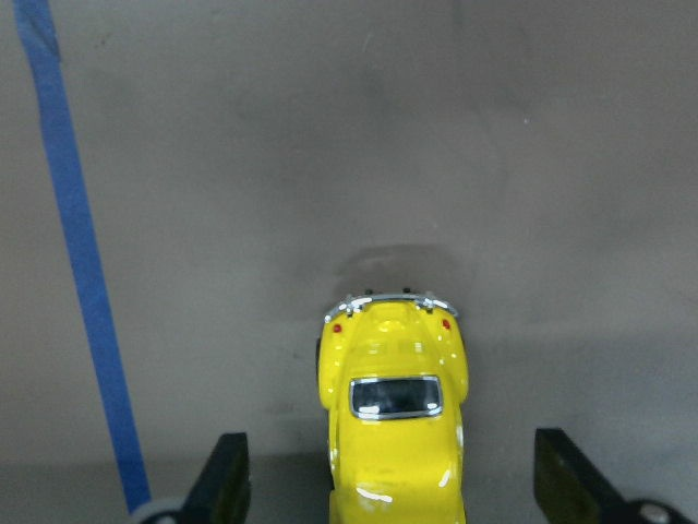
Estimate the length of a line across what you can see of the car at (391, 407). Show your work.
True span ≈ 4.1 cm
Edge pixels: (322, 407), (460, 407)
Apparent span = 460 - 322 = 138 px
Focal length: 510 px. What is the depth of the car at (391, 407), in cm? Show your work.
Distance = focal length * true span / apparent span = 510 * 4.1 / 138 = 15.2 cm
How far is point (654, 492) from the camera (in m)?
0.191
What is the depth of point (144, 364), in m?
0.178
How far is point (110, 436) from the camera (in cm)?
18.7
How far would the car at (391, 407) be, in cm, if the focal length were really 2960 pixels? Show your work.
Distance = focal length * true span / apparent span = 2960 * 4.1 / 138 = 87.9 cm
